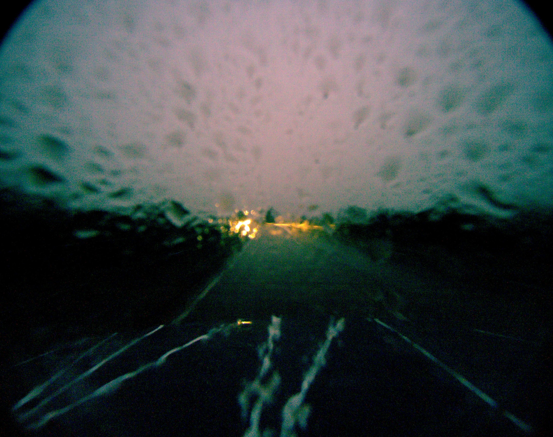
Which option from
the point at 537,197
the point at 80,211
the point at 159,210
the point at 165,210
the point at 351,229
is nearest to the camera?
the point at 351,229

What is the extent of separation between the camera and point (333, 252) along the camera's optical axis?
9.22m

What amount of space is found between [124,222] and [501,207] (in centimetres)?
4227

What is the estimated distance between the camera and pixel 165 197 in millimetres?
64152

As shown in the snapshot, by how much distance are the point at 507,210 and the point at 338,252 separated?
2720 centimetres

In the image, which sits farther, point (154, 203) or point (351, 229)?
point (154, 203)

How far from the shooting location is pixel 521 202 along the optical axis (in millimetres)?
22322

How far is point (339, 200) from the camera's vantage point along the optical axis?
2.93 meters

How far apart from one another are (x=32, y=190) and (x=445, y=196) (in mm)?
45422

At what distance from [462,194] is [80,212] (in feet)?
150

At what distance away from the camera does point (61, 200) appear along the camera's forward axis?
53.6ft

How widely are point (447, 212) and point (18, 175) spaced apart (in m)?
45.9

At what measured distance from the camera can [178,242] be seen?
7768mm

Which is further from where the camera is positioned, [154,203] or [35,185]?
[154,203]

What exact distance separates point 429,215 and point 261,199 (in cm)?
2972

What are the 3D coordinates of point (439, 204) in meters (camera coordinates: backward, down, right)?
(-29.86, -2.44, 24.84)

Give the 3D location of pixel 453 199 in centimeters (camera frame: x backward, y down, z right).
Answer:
(-2788, -305, 2528)

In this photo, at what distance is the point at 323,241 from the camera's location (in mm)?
13949

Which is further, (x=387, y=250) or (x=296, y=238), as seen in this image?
(x=296, y=238)

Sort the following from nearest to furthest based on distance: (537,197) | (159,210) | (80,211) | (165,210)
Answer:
(80,211) → (537,197) → (159,210) → (165,210)

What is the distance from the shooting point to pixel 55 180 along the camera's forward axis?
15695mm

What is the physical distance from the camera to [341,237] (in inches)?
611

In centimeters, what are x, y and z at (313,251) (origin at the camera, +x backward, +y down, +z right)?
(-998, 156, 184)
